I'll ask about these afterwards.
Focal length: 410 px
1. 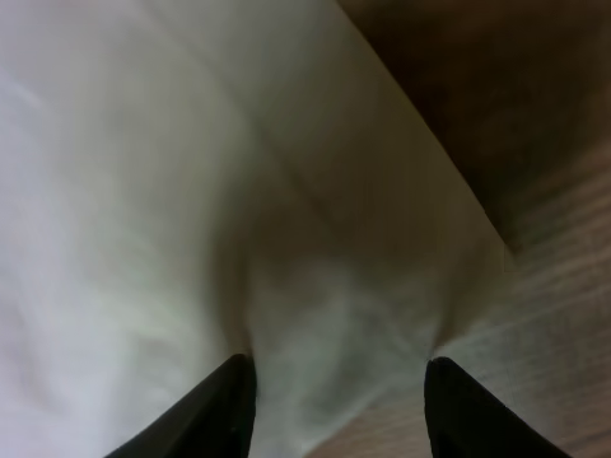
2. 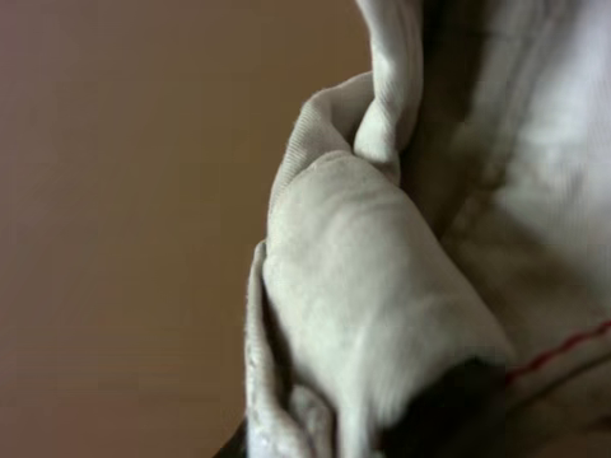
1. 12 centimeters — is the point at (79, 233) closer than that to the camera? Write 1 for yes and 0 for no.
0
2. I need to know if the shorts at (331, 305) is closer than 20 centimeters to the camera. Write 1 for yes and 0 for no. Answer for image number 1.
1
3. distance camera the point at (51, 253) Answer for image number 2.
30.0 centimeters
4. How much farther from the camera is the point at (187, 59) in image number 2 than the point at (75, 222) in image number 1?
17.7 centimeters
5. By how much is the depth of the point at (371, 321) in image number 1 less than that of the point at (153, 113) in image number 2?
18.5 centimeters
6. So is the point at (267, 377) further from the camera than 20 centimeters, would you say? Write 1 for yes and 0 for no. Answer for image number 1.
0
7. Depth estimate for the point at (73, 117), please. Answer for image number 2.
29.1 centimeters
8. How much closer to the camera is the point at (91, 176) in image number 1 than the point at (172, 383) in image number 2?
22.0 centimeters
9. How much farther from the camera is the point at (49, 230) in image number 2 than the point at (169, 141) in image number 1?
20.5 centimeters
